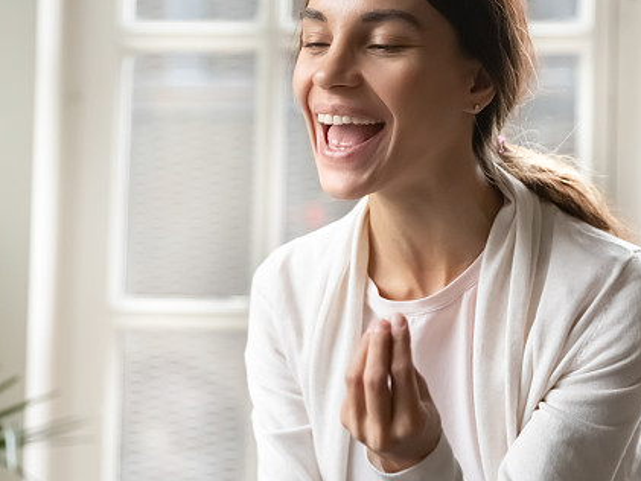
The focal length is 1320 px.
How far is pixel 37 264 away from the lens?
2456 millimetres

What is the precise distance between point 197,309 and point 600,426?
1301 mm

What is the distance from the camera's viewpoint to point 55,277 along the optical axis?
8.50 ft

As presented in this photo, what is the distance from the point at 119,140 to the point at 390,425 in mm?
1549

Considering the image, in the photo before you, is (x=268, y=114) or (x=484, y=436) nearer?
(x=484, y=436)

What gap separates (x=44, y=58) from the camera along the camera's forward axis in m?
2.50

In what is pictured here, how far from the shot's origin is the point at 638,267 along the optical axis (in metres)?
1.49

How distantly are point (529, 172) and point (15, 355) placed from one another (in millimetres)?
1138

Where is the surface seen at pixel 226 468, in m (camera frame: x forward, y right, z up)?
(2.62, -0.19, -0.46)

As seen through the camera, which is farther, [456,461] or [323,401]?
[323,401]

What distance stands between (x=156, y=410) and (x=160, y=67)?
0.69 meters

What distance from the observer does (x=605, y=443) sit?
1.42 meters

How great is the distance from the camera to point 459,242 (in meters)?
1.59

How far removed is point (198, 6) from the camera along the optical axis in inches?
105

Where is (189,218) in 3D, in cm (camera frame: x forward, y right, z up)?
(265, -26, 4)

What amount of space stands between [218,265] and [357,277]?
3.55 ft

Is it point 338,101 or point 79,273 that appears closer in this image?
point 338,101

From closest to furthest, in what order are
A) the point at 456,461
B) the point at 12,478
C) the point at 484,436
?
the point at 456,461, the point at 484,436, the point at 12,478

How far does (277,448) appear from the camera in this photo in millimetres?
1587

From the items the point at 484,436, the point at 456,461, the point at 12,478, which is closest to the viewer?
the point at 456,461

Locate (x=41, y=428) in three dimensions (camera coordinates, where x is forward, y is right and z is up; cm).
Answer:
(251, -54, -36)

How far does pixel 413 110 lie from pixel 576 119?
1.22 m

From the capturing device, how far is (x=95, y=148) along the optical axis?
8.65 feet
